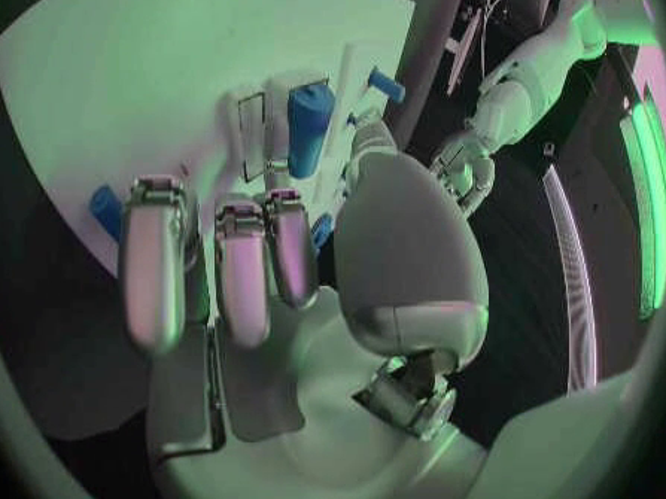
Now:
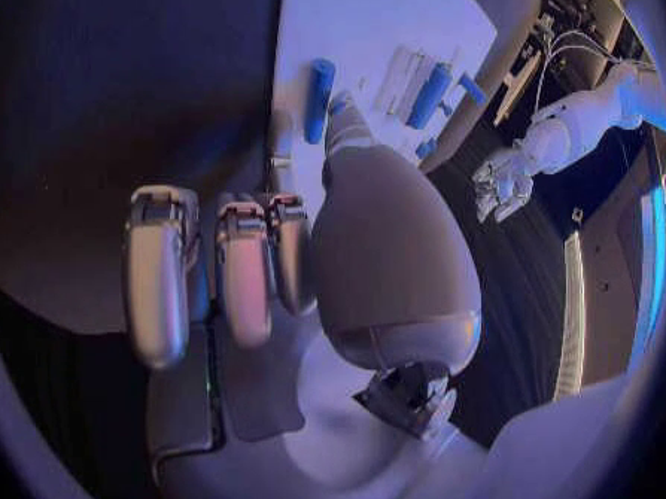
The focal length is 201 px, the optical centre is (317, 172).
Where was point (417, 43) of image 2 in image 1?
[258, 78]
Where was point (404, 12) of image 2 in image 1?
[201, 57]
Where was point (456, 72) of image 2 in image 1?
[360, 73]
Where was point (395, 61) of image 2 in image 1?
[227, 121]
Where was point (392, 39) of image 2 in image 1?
[200, 101]
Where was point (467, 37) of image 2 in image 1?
[361, 26]
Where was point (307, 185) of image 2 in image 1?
hidden
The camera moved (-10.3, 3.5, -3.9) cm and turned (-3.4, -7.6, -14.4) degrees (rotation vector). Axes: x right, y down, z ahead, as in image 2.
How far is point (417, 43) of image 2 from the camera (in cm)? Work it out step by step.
Same point in image 1: (258, 78)
Lens distortion: too large to triangulate
Estimated depth ≈ 16.2 cm
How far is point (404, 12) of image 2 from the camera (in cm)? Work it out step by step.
Same point in image 1: (201, 57)
Lens distortion: too large to triangulate
Estimated depth ≈ 13.1 cm
